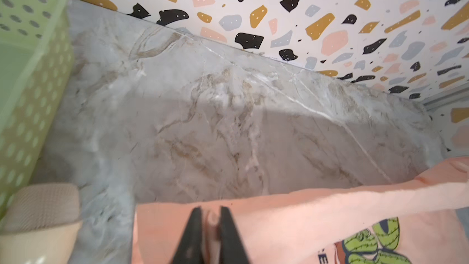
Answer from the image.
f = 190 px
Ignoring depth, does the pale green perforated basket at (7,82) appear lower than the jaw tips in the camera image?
No.
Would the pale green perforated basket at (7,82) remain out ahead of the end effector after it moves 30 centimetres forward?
No.
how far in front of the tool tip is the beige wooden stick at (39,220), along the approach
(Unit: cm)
2.4 centimetres.
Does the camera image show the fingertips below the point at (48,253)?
No.
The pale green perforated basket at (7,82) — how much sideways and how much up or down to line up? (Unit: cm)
Left 20.4 centimetres and up 2.9 centimetres.
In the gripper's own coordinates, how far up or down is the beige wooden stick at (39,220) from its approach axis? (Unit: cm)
Down 3.2 centimetres.
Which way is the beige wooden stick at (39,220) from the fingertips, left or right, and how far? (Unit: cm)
Left 11.8 centimetres.
